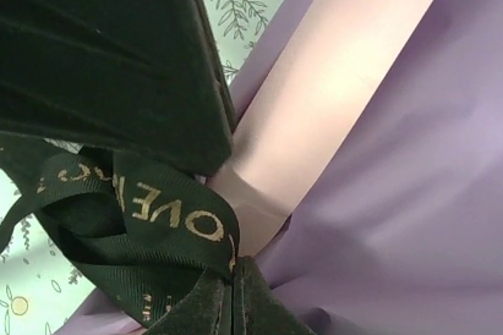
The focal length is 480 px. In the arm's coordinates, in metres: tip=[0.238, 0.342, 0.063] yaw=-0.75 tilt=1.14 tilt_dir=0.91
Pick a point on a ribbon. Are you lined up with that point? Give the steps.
Ribbon: at (153, 207)
Spot straight below the gripper: (235, 266)
Offset right in the picture ≈ -0.018 m
Offset up in the picture ≈ 0.013 m
Picture right, in the arm's axes = (cos(yaw), sin(yaw)) = (cos(-0.75), sin(-0.75)) = (0.732, -0.682)
Picture up, in the arm's axes = (-sin(yaw), cos(yaw)) = (0.682, 0.732)
Move = offset right × picture right + offset up × picture up = -0.018 × (0.732, -0.682) + 0.013 × (0.682, 0.732) = (-0.004, 0.022) m
New position = tip + move = (0.238, 0.342) + (-0.004, 0.022) = (0.234, 0.364) m
Length of the move = √((-0.004)² + 0.022²) = 0.022 m
Lined up (within 0.02 m)? 0.022 ≥ 0.02, so no
